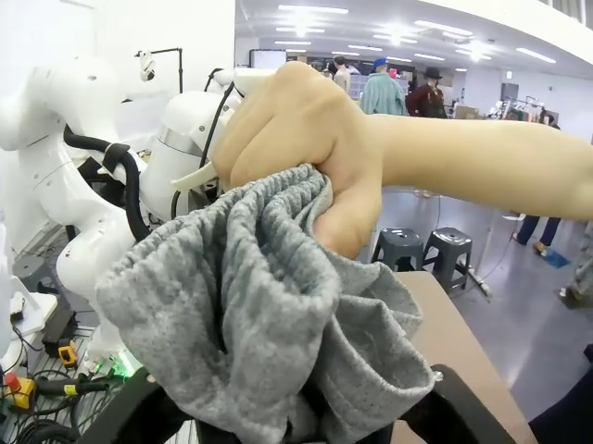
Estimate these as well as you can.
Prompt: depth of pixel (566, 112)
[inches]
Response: 181.2 inches

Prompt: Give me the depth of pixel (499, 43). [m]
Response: 4.221 metres

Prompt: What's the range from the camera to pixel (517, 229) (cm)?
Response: 327.8 centimetres

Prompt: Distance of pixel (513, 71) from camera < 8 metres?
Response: Yes

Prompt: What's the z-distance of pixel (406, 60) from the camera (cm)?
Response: 565.6 centimetres

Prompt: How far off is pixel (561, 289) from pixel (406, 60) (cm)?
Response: 515.6 centimetres

